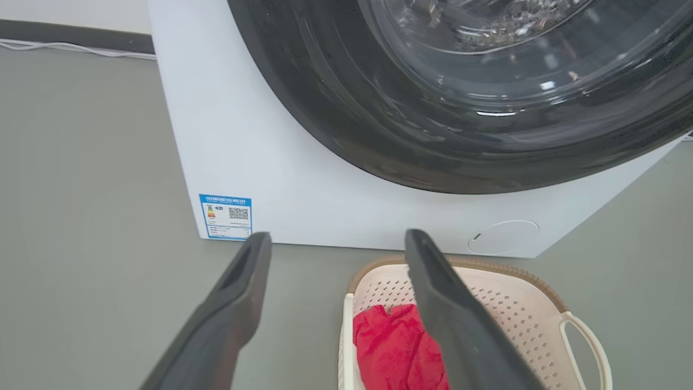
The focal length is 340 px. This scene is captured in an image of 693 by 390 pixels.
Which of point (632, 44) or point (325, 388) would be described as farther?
point (325, 388)

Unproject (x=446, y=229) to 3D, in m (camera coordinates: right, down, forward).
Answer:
(0.154, 0.054, 0.525)

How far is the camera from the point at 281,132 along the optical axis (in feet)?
1.130

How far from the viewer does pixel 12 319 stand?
0.417m

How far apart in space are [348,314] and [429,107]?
231 mm

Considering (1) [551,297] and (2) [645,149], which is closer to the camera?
(2) [645,149]

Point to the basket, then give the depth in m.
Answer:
(523, 304), 0.463 m

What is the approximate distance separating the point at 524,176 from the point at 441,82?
14.8 cm

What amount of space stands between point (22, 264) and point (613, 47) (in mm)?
762

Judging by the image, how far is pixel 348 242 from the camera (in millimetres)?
542

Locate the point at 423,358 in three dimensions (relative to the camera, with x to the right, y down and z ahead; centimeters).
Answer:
(10.1, 21.4, 44.3)

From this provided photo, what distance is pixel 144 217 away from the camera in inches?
21.09

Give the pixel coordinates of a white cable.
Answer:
[21, 45]

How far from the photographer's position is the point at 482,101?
33.0 centimetres

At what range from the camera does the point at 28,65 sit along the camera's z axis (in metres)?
0.698

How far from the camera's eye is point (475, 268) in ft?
1.458

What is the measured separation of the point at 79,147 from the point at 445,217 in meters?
0.650

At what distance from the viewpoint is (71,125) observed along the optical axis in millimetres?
621

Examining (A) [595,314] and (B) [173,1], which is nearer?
(B) [173,1]
